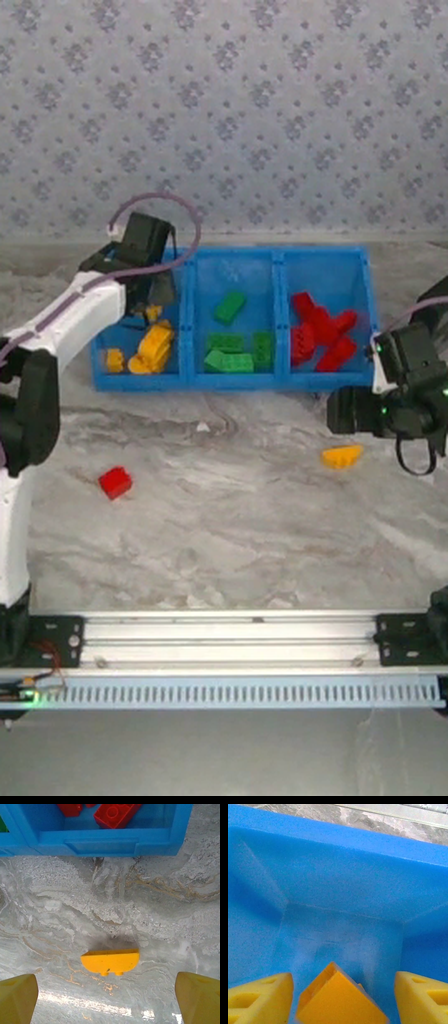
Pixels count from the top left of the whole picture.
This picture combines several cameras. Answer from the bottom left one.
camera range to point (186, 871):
8.2 inches
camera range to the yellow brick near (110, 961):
7.4 inches
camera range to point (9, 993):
2.7 inches
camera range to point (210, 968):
7.9 inches
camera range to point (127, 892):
8.7 inches
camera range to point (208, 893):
8.1 inches
